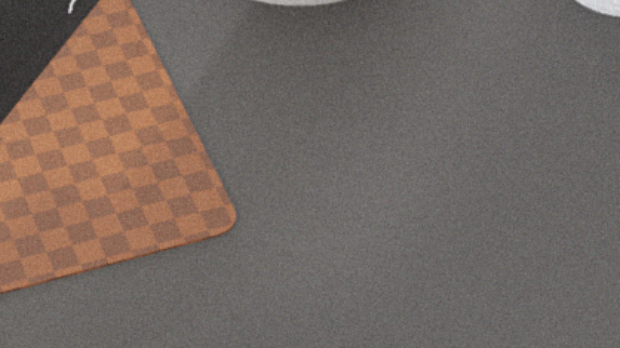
**Question:** Estimate the distance from the camera to the point at x=318, y=15. [cm] Answer in a sentence.
**Answer:** The point at x=318, y=15 appears at a camera distance of 75 centimetres.

**Question:** I'm checking: the point at x=272, y=76 further than 40 centimetres from the camera?
**Answer:** yep

**Question:** I want to know how far the point at x=196, y=211 is from the camera. [cm] Answer in a sentence.
**Answer:** Seen from the camera, the point at x=196, y=211 lies at a depth of 66 centimetres.

**Question:** Depth of the point at x=156, y=92 from the viewer in cm? Answer in a sentence.
**Answer:** In this image, the depth of the point at x=156, y=92 is roughly 71 centimetres.

**Question:** Calculate the distance from the point at x=8, y=286 to the point at x=272, y=76. [cm] Reply in plain English.
**Answer:** Straight-line distance, the point at x=8, y=286 to the point at x=272, y=76: 15 centimetres.

**Question:** How far off is the point at x=8, y=286 from whoever took this picture in cm? Answer in a sentence.
**Answer:** The point at x=8, y=286 lies at roughly 63 centimetres from the camera.

**Question:** Distance of the point at x=156, y=92 relative to the point at x=196, y=211 in cm? Answer in a sentence.
**Answer:** The point at x=156, y=92 lies at a distance from the point at x=196, y=211 of about 7 centimetres.

